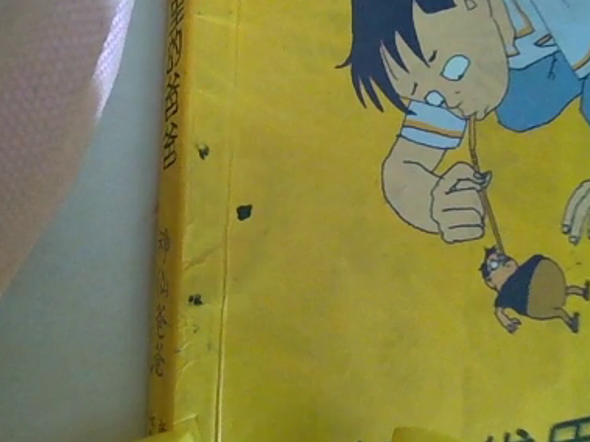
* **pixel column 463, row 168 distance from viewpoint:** 4.4 inches
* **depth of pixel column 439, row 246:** 4.3 inches
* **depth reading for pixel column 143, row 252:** 4.0 inches
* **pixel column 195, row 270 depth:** 3.7 inches
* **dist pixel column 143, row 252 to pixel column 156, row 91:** 1.1 inches
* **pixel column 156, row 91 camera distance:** 4.0 inches
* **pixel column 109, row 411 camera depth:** 3.9 inches
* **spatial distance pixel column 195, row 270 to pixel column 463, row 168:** 2.1 inches
